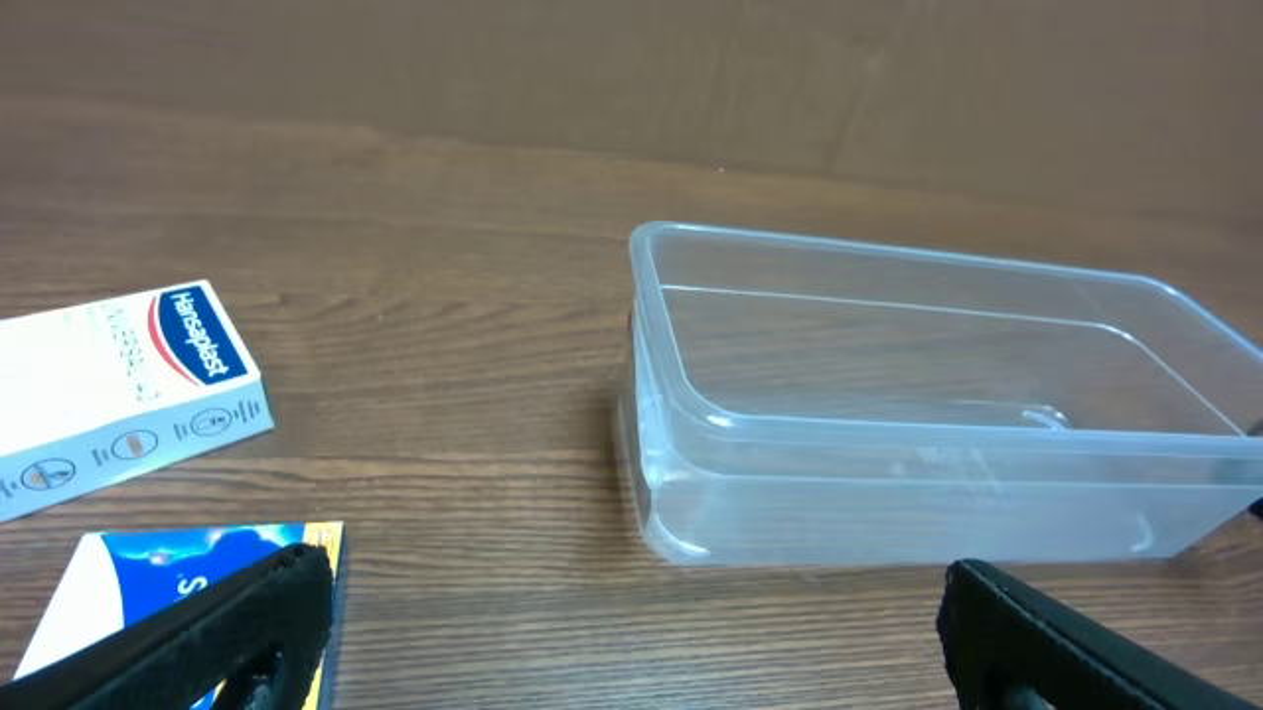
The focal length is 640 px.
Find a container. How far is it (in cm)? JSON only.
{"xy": [900, 405], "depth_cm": 39.1}
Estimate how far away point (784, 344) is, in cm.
35.0
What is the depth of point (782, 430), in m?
0.212
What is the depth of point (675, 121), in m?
0.595
